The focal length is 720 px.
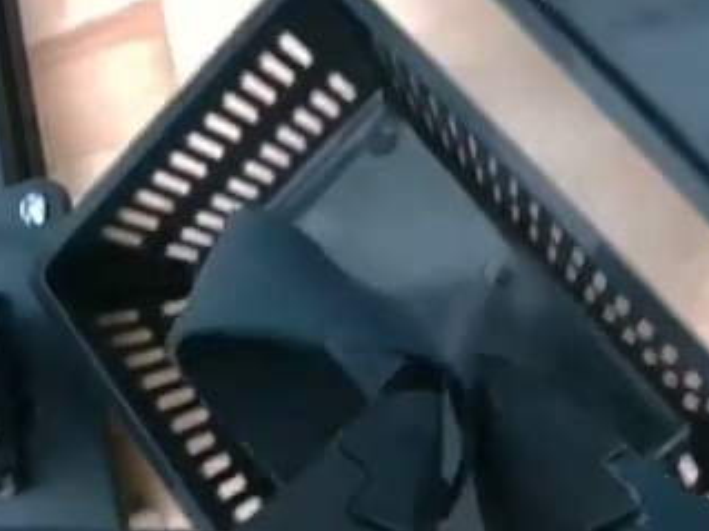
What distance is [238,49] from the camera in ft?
0.566

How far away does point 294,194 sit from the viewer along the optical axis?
22.1 cm

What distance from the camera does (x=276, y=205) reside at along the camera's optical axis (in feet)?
0.734

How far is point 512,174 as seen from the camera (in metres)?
0.150

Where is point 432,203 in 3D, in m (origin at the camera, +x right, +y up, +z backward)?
(0.022, 0.018, -0.207)

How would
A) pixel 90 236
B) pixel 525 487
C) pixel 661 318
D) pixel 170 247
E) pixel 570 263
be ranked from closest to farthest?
1. pixel 525 487
2. pixel 661 318
3. pixel 570 263
4. pixel 90 236
5. pixel 170 247

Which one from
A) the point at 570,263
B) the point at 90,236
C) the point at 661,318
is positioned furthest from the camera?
the point at 90,236

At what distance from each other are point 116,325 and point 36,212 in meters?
0.058

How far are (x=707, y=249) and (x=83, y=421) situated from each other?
18.6 cm

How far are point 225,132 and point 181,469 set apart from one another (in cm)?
8.7

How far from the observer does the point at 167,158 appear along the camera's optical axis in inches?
7.35

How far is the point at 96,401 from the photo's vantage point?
221 millimetres

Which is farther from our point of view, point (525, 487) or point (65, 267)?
point (65, 267)

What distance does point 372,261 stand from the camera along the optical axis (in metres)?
0.213

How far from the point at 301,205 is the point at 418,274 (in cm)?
4.3

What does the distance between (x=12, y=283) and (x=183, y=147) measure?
8.6cm

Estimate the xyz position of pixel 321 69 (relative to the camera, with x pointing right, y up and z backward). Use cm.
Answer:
(-0.9, 5.2, -19.1)

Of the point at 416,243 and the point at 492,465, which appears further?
the point at 416,243

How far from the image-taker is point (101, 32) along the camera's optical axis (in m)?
0.253

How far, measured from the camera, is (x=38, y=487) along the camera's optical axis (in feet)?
0.736

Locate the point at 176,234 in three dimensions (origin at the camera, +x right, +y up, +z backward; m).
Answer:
(-0.051, 0.009, -0.210)

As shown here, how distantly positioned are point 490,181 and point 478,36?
2.05 inches

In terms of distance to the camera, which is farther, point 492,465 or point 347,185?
point 347,185
